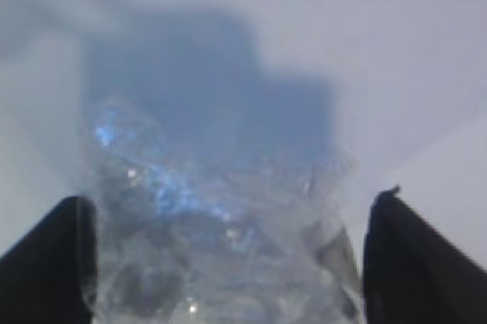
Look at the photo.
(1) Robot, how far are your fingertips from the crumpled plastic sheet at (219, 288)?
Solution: 0.9 centimetres
